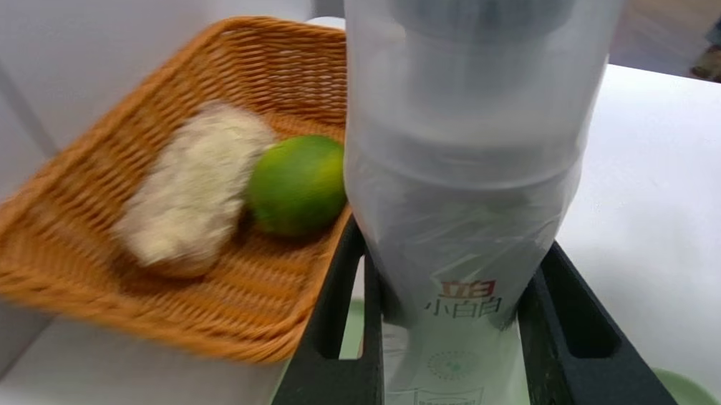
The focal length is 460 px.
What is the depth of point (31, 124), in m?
0.266
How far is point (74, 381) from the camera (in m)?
0.282
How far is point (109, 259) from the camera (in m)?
0.306
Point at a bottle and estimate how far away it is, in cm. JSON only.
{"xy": [465, 187], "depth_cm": 9.7}
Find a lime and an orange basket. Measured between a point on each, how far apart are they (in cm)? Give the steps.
Lime: at (298, 183), depth ≈ 30.2 cm
Orange basket: at (163, 288), depth ≈ 31.1 cm
Gap in the image plane ≈ 11.7 cm
Depth gap = 31.1 - 30.2 = 0.9 cm
Total distance = √(gap in the image plane² + depth gap²) = √(11.7² + 0.9²) = 11.7 cm
